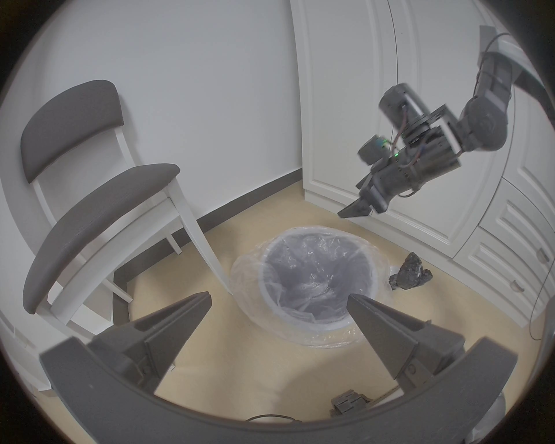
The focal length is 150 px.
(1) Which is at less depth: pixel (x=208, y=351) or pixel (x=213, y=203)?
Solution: The closer one is pixel (x=208, y=351).
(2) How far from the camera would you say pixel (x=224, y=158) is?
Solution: Somewhere near 66.2 cm.
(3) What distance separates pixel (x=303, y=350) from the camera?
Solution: Around 32.7 cm.
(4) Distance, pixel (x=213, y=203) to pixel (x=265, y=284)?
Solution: Somewhere around 59.3 cm.
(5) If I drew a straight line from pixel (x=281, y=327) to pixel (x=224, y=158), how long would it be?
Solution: Estimated: 70.6 cm.
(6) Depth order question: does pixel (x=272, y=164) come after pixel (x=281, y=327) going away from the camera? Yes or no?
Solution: Yes
